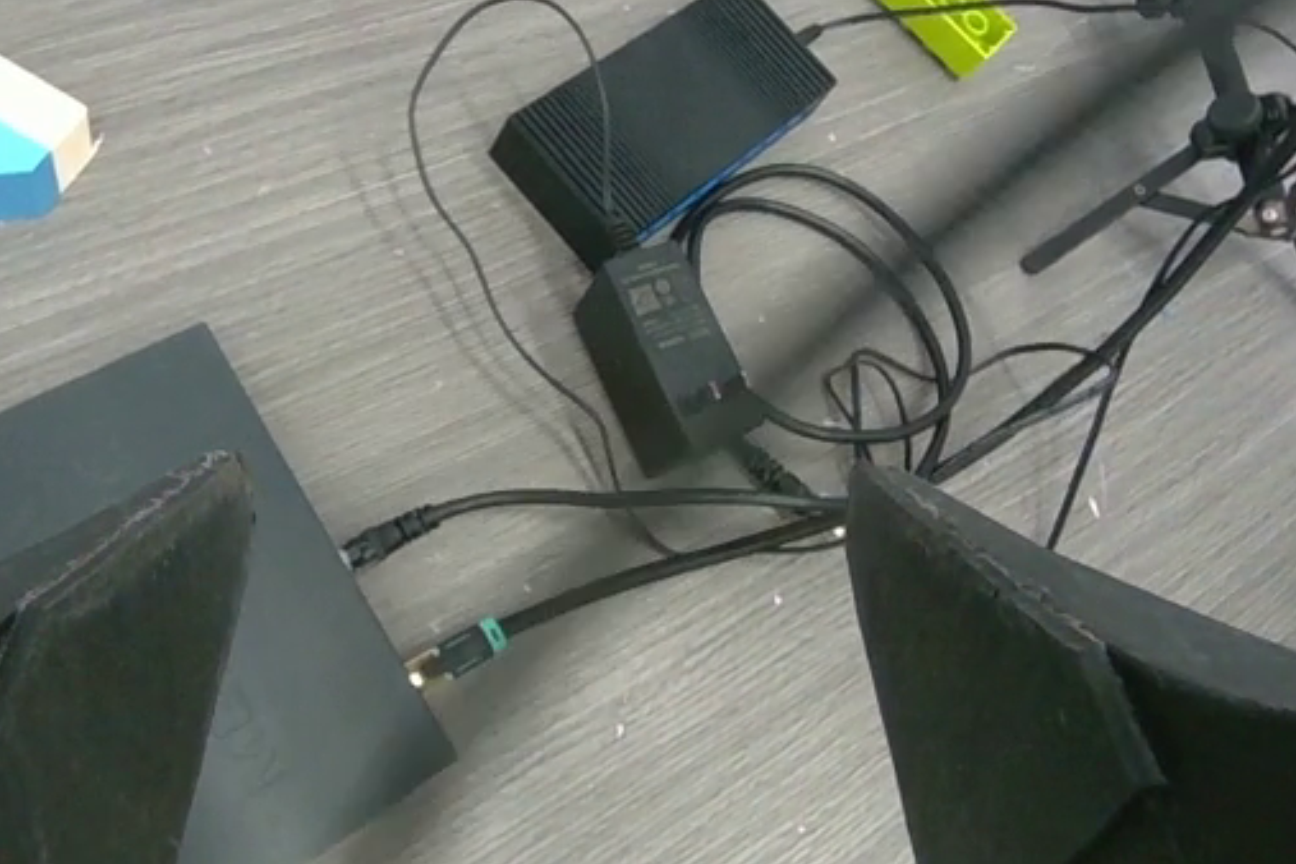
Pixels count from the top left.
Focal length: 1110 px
The maximum extent of the power adapter at (650, 331) is roughly three inches.
